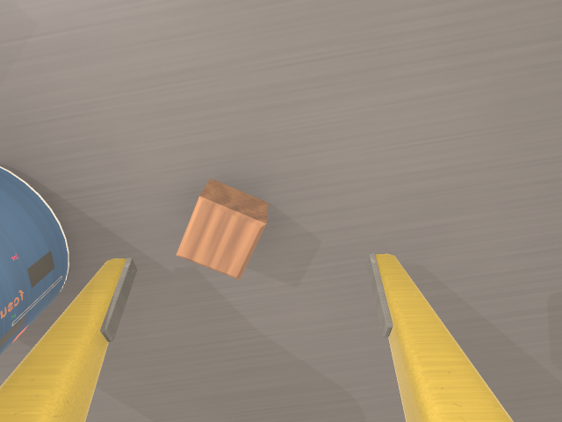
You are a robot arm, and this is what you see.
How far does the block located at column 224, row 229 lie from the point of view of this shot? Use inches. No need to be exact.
4 in.
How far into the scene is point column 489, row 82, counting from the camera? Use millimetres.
117 mm.
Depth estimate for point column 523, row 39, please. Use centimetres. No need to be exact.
11 cm.
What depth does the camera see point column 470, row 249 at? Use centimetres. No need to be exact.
14 cm.
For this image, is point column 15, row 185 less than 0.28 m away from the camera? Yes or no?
Yes.
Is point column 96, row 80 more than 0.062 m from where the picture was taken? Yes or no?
Yes.
